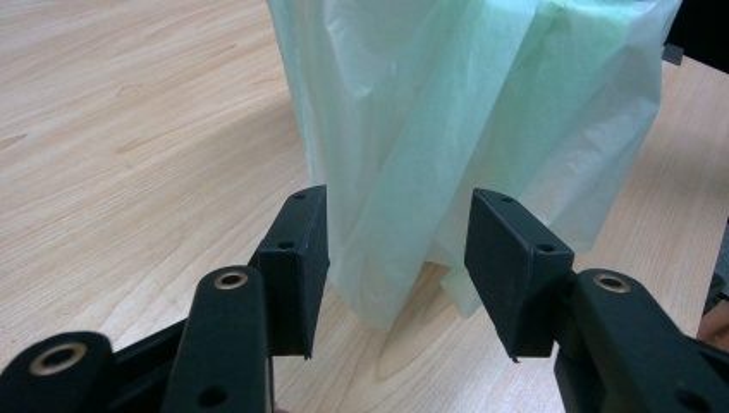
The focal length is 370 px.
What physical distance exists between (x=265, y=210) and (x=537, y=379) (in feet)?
0.593

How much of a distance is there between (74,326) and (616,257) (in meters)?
0.317

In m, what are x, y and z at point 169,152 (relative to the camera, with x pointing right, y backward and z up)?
(-0.133, -0.256, 0.037)

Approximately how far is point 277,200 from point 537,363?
0.178 m

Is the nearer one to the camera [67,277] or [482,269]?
[482,269]

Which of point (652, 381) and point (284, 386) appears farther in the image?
point (284, 386)

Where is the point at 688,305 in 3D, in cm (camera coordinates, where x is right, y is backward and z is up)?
(20.1, -22.8, -6.1)

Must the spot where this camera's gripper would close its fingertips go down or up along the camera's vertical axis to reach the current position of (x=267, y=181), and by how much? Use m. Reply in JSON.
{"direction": "up", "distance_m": 0.023}

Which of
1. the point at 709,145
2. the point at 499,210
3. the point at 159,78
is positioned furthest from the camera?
the point at 709,145

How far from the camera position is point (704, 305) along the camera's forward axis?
0.231 m

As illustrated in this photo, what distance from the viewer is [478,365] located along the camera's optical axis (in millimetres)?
193

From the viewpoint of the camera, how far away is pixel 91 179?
235 mm

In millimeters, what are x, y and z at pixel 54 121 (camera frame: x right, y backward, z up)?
(-218, -261, 60)

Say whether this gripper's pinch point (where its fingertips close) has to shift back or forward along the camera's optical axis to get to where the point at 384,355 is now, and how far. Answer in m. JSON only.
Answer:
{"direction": "forward", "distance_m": 0.079}

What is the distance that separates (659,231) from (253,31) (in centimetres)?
38.1

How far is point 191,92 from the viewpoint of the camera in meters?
0.296

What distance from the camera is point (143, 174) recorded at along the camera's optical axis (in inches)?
9.54

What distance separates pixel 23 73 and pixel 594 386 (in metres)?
0.400

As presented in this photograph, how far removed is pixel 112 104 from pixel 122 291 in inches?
6.30

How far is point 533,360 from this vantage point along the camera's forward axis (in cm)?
19.8

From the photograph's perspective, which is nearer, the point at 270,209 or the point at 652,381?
the point at 652,381

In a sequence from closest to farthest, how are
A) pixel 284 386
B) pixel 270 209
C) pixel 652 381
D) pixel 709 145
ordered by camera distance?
pixel 652 381
pixel 284 386
pixel 270 209
pixel 709 145

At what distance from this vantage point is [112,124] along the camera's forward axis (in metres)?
0.265

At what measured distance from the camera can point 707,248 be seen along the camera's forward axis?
25.8 centimetres

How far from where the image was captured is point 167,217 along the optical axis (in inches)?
8.85

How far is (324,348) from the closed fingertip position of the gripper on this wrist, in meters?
0.106

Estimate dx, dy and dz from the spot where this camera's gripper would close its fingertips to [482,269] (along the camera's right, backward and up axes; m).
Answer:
(0.020, 0.017, -0.009)
